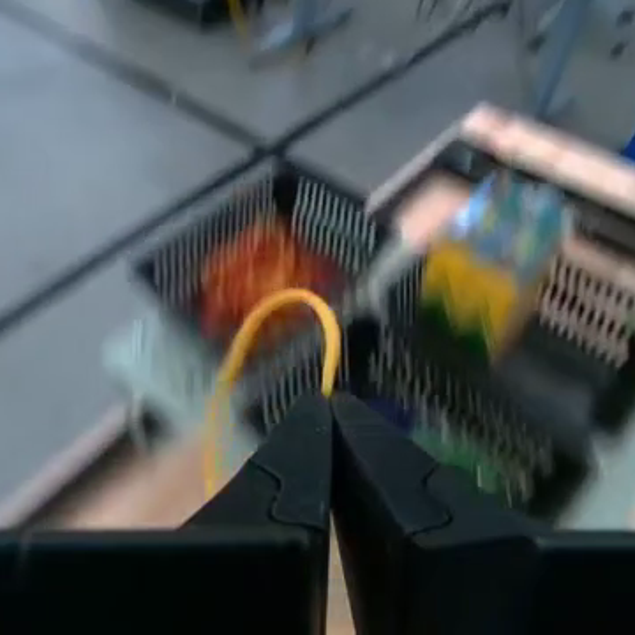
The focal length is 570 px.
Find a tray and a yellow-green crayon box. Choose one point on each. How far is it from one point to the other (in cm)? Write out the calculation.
Tray: pixel (454, 395), depth ≈ 33.9 cm
Yellow-green crayon box: pixel (493, 253), depth ≈ 31.3 cm
Offset across the image ≈ 8.3 cm
Depth offset = 33.9 - 31.3 = 2.6 cm
Total distance = √(offset across the image² + depth offset²) = √(8.3² + 2.6²) = 8.7 cm
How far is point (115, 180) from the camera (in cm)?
209.4
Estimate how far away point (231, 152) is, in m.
2.185
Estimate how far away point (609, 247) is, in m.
0.665
